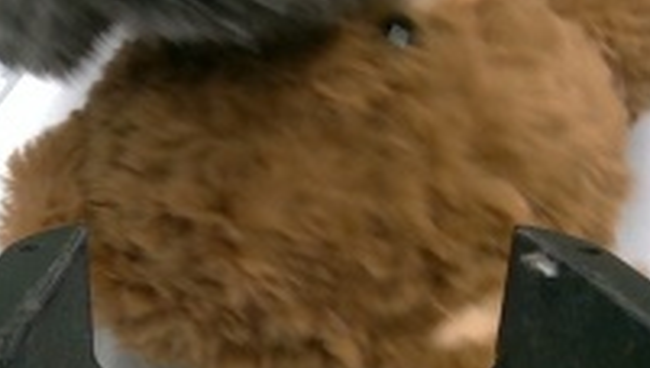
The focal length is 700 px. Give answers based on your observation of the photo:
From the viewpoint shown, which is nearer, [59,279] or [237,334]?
[59,279]

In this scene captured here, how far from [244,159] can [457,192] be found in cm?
4.2

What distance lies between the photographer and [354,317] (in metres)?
0.14

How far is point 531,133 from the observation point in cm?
14.2

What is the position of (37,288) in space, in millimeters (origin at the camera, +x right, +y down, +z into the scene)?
(-33, 12, 77)

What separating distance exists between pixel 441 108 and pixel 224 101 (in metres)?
0.04

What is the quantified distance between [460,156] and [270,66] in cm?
4.1

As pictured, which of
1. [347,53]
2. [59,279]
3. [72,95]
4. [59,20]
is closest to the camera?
[59,279]

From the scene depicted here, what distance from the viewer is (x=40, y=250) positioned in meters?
0.09

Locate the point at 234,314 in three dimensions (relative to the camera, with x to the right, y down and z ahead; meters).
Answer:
(-0.019, 0.027, 0.144)

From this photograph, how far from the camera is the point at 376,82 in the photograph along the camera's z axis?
0.14 m

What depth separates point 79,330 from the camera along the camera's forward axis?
9.0 centimetres

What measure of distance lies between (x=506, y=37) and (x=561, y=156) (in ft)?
0.09

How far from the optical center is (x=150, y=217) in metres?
0.14

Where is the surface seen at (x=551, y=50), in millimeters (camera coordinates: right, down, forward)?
(44, -27, 148)

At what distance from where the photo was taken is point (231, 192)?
13.9cm

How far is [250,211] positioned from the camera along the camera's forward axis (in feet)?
0.46

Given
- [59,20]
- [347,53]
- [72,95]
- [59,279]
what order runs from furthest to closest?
[72,95] > [347,53] > [59,20] > [59,279]

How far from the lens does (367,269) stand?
0.458 feet

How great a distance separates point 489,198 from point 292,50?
1.87 inches

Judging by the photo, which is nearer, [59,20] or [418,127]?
[59,20]

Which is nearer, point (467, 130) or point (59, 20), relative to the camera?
point (59, 20)
